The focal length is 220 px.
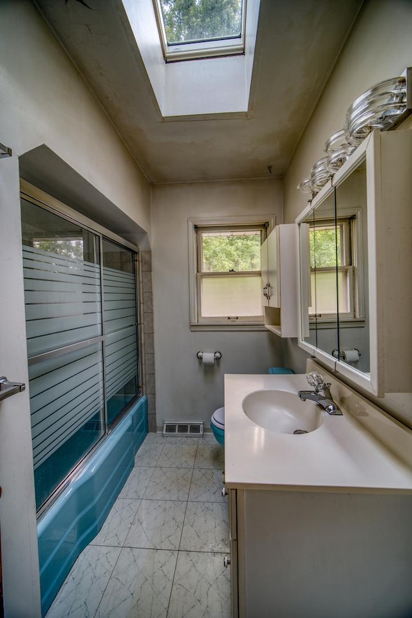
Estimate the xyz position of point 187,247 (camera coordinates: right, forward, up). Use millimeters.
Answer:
(-187, 2143, 609)

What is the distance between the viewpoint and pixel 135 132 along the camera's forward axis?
1.49 metres

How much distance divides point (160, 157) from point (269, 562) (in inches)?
92.8

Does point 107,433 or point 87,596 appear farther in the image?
point 107,433

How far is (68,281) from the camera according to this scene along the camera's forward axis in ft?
4.14

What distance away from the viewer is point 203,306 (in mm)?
2246

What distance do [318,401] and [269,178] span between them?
1.97 m

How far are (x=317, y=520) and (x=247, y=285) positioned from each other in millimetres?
1775

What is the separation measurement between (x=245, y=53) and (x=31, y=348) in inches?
76.7

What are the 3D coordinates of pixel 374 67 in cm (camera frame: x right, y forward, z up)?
(64, 83, 92)

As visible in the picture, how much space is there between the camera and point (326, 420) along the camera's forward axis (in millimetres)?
935

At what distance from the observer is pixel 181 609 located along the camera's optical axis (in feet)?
3.11

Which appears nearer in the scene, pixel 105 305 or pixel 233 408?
pixel 233 408

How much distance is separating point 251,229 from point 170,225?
804mm

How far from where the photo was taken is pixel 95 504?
1.25 metres

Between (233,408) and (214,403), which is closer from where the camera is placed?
(233,408)

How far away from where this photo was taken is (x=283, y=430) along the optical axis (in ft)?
3.73

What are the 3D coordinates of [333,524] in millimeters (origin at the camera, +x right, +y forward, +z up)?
(390, 663, -655)

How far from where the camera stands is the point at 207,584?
102 cm

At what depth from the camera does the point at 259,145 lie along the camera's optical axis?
1636 millimetres

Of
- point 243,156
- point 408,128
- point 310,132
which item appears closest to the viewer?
point 408,128

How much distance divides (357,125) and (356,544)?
131 centimetres

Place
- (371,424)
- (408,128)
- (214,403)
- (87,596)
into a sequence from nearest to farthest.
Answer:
(408,128), (371,424), (87,596), (214,403)
